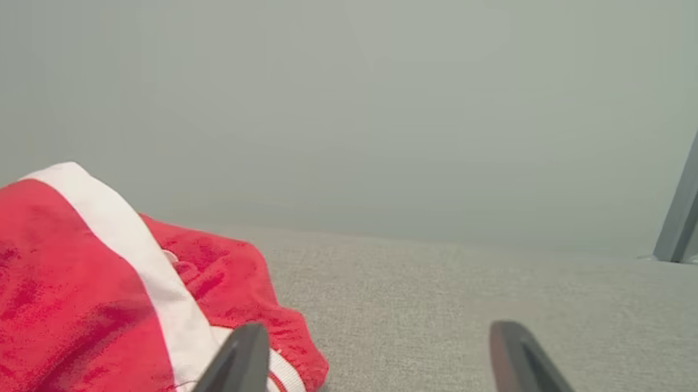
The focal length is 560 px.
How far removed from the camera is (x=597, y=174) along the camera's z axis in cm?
70.3

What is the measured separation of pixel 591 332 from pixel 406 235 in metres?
0.446

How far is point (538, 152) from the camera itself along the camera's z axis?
27.69 inches

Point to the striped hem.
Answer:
[277, 388]

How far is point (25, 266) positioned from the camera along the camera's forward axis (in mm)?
228

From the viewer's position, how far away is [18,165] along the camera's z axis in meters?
0.795

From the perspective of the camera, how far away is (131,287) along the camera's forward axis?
0.777 feet

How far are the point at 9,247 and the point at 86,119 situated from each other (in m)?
0.581

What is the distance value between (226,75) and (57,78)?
213mm

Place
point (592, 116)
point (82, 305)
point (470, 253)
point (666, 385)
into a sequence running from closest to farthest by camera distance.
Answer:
point (82, 305) → point (666, 385) → point (470, 253) → point (592, 116)

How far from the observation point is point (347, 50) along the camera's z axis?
691mm

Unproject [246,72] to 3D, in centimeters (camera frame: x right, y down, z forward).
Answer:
(-12.0, -14.4, 71.5)

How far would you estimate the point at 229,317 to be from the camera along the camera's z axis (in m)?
0.263

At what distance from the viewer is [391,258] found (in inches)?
16.68

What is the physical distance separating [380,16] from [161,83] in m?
0.277

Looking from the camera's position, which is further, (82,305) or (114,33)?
(114,33)

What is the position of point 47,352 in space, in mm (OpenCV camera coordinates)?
(-113, 58, 209)

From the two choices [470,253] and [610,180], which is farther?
[610,180]
